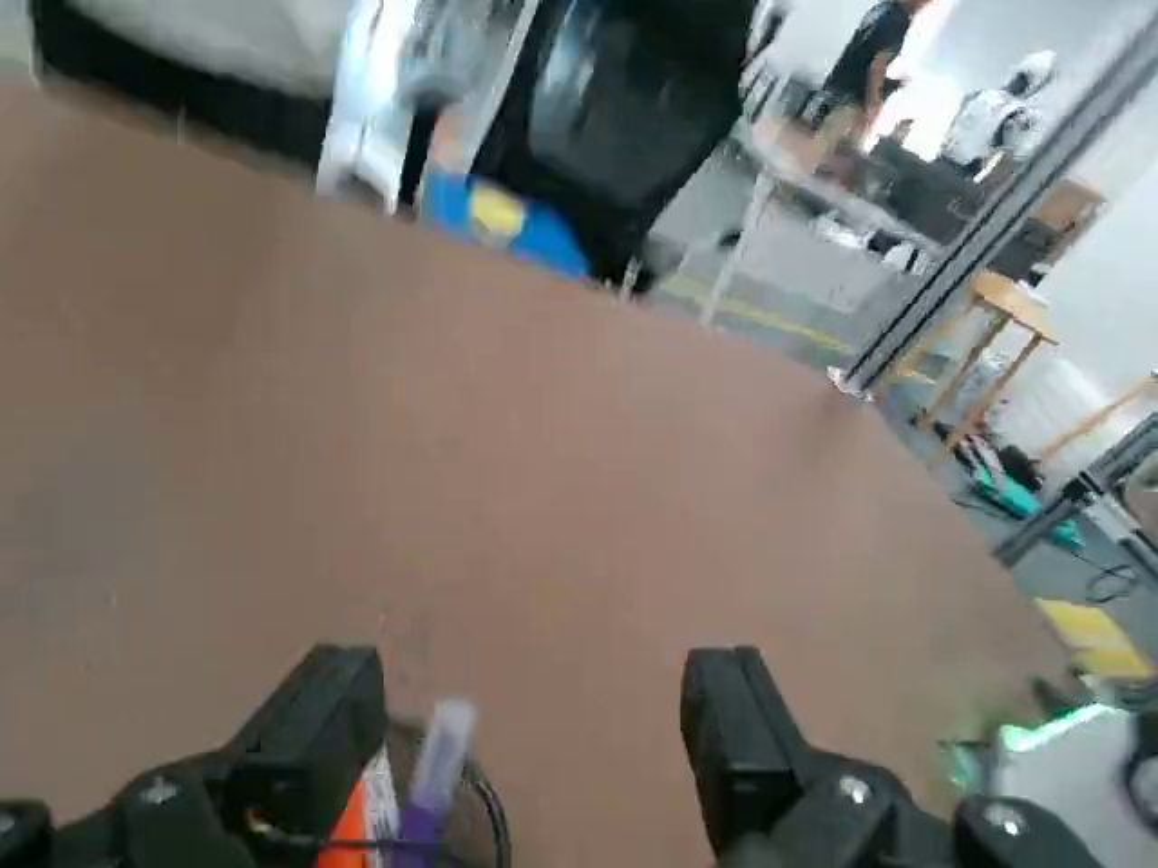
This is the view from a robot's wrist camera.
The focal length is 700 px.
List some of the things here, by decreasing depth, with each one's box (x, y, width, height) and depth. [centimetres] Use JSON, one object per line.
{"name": "white robot", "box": [939, 51, 118, 128], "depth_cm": 369.3}
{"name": "wooden stool", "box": [883, 271, 175, 179], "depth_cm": 251.0}
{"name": "white desk", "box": [700, 125, 241, 201], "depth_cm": 233.9}
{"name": "black office chair", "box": [472, 0, 284, 291], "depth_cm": 148.8}
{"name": "purple marker", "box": [394, 700, 82, 168], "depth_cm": 24.9}

